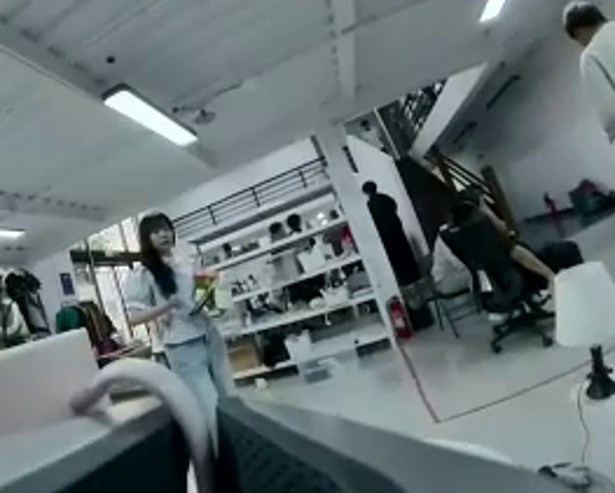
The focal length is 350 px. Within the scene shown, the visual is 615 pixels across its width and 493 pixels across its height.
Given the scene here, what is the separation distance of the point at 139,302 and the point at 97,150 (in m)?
2.230

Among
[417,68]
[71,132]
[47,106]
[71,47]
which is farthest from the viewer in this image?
[417,68]

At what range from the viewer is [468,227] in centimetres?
254.2

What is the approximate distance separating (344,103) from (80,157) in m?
3.135

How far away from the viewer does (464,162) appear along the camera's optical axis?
6882mm

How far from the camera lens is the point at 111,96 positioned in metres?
1.893

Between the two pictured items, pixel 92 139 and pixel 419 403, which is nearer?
pixel 419 403

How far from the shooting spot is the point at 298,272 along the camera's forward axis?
384.4 cm

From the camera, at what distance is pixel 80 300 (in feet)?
16.017

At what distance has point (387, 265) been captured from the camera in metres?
3.975

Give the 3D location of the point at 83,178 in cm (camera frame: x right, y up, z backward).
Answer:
(-253.4, 78.3, -343.0)

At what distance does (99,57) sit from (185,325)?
75.37 inches

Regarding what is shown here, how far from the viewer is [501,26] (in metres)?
3.856

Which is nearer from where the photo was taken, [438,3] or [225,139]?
[438,3]

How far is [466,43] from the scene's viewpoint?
4.015m

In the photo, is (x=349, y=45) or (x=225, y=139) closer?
(x=349, y=45)

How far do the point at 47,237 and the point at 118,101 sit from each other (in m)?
3.583

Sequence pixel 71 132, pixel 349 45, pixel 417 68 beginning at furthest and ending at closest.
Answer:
pixel 417 68 > pixel 349 45 > pixel 71 132

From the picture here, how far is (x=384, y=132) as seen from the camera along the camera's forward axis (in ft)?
21.999

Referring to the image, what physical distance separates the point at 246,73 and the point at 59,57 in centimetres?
166.8

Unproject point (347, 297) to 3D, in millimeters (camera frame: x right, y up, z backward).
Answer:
(420, -532, -3782)

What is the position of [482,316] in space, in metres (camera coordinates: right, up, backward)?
(1.810, -0.710, -3.658)

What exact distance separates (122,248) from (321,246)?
11.172 feet
